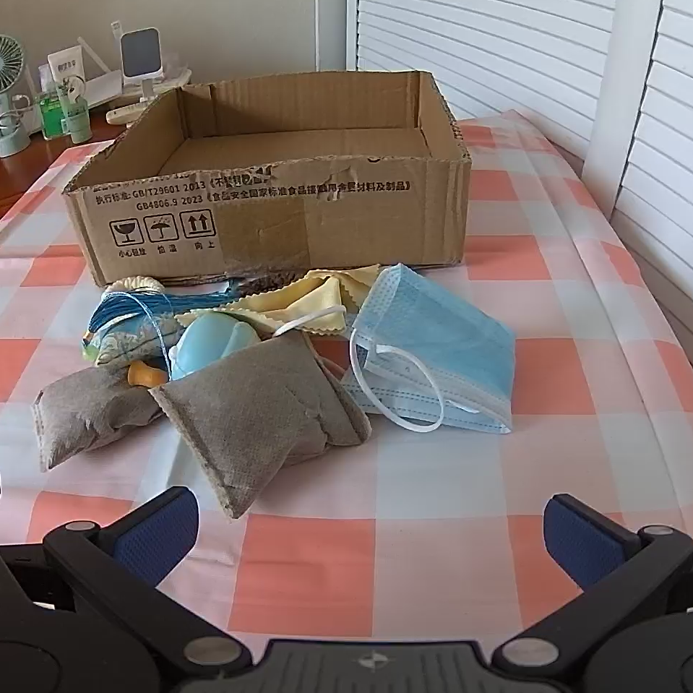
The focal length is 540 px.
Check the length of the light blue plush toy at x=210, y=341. 3.9cm
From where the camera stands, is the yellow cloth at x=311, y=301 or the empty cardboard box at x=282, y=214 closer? the yellow cloth
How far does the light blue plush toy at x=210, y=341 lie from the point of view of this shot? 24.1cm
